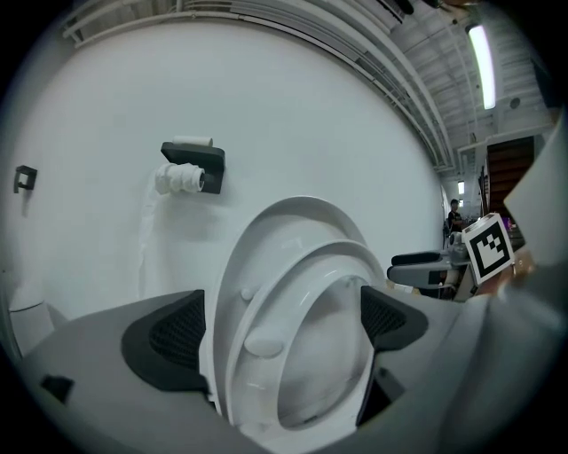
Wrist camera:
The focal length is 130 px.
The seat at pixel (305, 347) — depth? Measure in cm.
20.2 cm

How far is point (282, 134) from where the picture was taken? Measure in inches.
17.8 in

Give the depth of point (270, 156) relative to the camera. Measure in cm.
43.1 cm

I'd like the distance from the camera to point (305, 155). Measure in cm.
48.7 cm

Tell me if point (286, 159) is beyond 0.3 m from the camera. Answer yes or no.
yes

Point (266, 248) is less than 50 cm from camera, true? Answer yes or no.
yes

